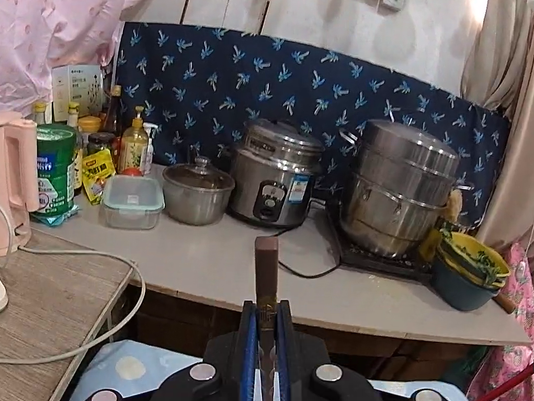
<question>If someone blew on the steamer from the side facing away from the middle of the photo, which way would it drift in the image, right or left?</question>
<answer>left</answer>
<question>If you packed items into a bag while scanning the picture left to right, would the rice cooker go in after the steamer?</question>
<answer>no</answer>
